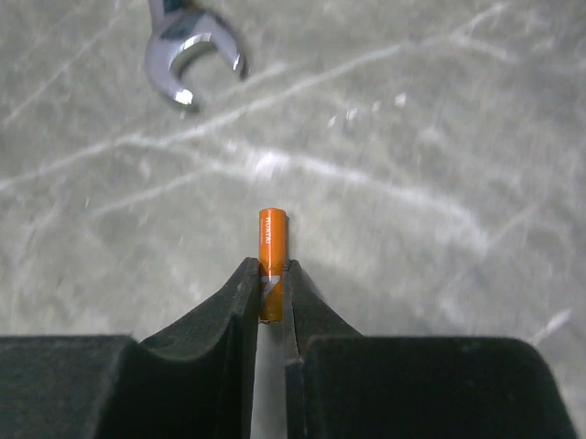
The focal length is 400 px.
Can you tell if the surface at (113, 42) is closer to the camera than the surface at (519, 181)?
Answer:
No.
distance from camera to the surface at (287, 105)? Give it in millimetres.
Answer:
172 mm.
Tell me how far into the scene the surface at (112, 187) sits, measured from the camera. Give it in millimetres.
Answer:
176 mm.
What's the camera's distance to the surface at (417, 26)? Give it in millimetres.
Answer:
170 mm.
